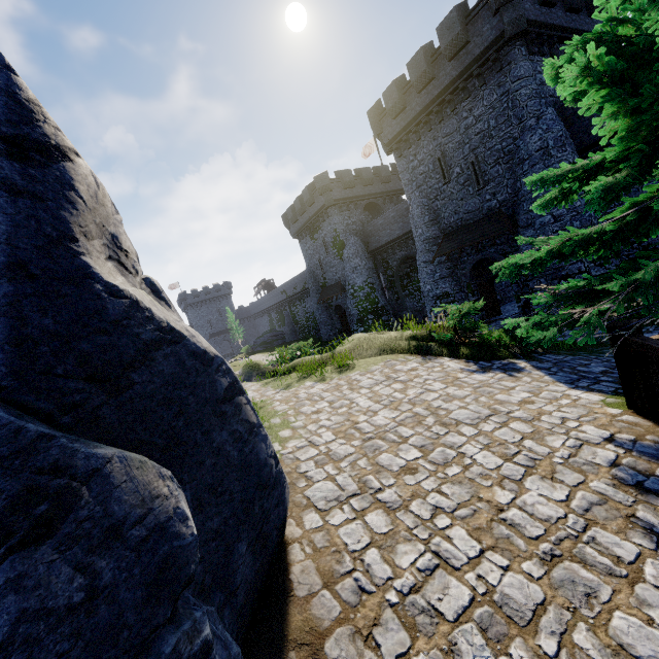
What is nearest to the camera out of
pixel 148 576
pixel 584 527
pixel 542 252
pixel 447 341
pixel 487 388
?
pixel 148 576

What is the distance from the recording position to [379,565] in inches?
129

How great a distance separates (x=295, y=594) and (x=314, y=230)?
37.7 meters

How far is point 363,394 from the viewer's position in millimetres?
7402

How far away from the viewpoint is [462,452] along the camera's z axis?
4727mm

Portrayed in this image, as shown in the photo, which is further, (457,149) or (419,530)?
(457,149)

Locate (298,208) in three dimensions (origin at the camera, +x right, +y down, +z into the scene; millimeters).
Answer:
(-3592, -13838, 37688)

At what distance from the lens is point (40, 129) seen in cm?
177

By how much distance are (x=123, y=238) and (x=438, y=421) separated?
5.14 meters

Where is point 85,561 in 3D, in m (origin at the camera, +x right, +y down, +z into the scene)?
(-0.98, 0.93, 1.33)

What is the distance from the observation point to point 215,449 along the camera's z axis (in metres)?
2.37

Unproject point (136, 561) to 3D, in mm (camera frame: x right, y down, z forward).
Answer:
(-866, 1042, 1479)

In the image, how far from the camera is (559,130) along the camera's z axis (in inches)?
630

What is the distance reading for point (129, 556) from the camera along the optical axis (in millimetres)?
1463

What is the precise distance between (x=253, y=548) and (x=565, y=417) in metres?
4.93

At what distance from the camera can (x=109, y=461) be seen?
1552 mm

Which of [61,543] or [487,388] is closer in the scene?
[61,543]

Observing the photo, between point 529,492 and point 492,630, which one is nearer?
point 492,630

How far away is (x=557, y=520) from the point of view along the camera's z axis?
3.43m

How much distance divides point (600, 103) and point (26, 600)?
592cm

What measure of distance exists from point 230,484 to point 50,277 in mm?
1762

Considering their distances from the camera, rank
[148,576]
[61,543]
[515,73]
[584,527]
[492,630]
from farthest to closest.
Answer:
[515,73] → [584,527] → [492,630] → [148,576] → [61,543]

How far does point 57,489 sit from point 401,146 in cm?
2730
